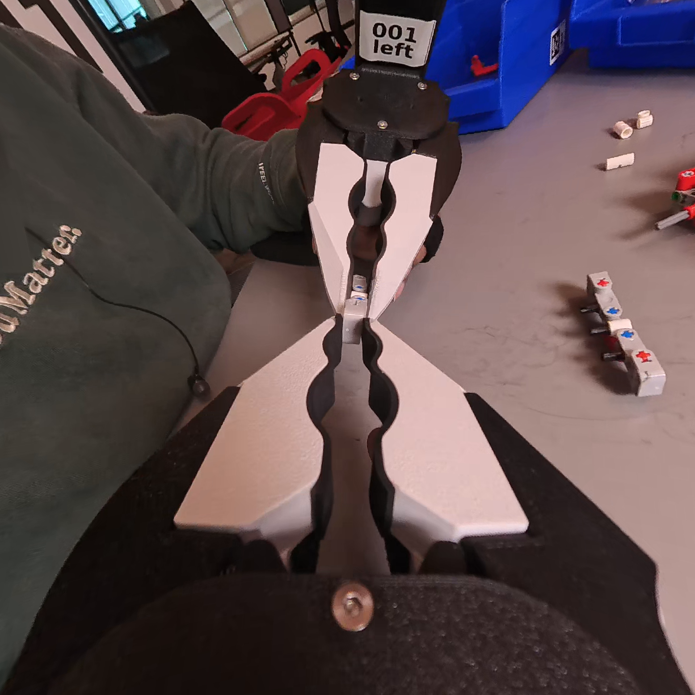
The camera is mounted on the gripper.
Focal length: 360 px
Distance of the point at (x=201, y=191) from the lens? Spell it out. three hundred ninety-four millimetres
Depth reading at the point at (x=378, y=450)? Spell it out. seventy-eight millimetres
In terms of distance from the camera, does the point at (x=654, y=505) exceed the point at (x=58, y=541)? no
Which one's nearer, the point at (x=322, y=584) or the point at (x=512, y=398)? the point at (x=322, y=584)
Quick one: depth of the point at (x=454, y=360)? Spell it out. two hundred ten millimetres
